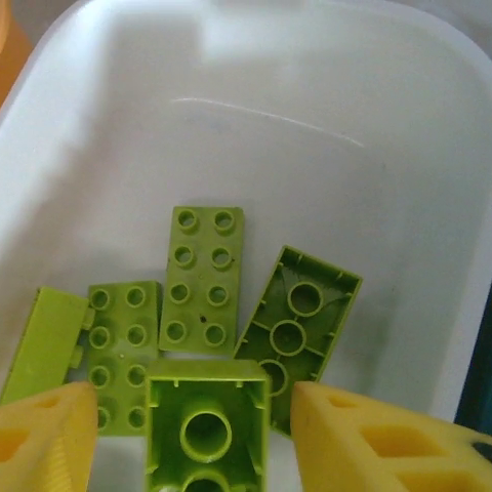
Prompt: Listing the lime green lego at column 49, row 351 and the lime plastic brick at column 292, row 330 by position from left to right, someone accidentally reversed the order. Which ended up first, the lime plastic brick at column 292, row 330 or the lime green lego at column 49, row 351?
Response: the lime plastic brick

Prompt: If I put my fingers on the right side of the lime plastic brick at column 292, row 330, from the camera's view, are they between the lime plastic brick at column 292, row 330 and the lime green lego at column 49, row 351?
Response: no

